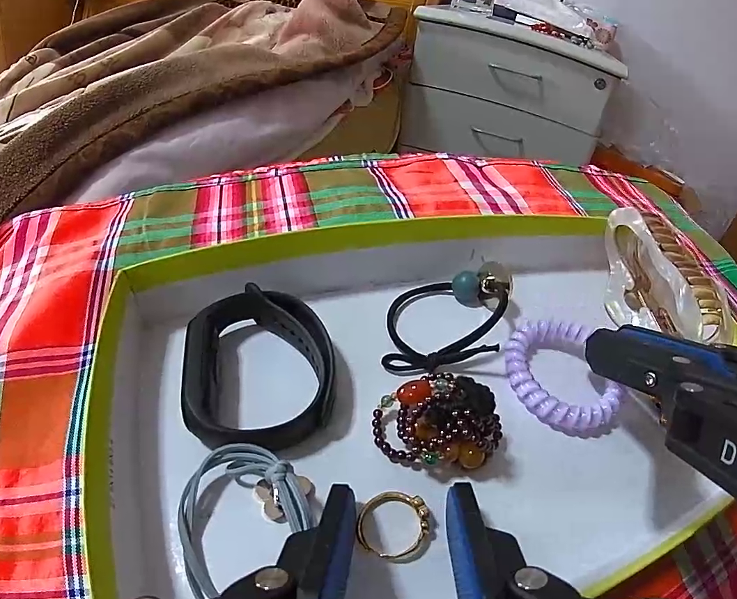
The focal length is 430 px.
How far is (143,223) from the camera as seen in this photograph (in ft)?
0.699

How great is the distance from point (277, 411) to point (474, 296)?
9.7 cm

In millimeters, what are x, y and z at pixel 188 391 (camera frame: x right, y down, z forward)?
(-58, 27, 127)

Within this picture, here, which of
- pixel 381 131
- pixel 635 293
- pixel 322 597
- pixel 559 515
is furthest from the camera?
pixel 381 131

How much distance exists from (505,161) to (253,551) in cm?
29.5

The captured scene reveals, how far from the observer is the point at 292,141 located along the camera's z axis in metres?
0.527

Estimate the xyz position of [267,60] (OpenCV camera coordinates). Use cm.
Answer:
(-13.4, -31.9, 49.1)

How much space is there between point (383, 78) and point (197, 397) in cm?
80.4

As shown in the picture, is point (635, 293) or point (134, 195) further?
point (134, 195)

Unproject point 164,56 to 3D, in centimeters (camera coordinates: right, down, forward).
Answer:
(-42.4, -53.2, 72.3)

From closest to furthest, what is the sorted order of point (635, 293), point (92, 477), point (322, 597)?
point (322, 597) < point (92, 477) < point (635, 293)

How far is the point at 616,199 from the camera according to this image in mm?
297

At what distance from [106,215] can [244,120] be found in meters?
0.270

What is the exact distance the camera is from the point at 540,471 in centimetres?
13.2

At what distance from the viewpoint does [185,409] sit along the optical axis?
0.124 m

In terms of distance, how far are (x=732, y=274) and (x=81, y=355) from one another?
1.398 ft

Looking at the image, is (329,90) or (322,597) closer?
(322,597)

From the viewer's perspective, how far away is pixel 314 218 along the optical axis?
22.2 cm

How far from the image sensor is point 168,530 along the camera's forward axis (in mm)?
109

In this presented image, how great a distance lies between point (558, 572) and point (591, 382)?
0.278 feet

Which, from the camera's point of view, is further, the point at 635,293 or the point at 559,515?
the point at 635,293

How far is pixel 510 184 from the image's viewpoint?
0.275m

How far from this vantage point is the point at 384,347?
16.6 cm
